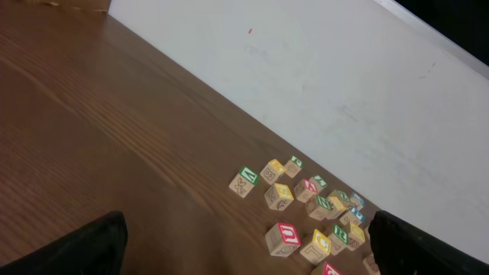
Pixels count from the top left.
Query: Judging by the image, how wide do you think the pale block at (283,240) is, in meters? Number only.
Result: 0.042
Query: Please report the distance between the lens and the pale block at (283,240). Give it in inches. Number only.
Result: 12.1
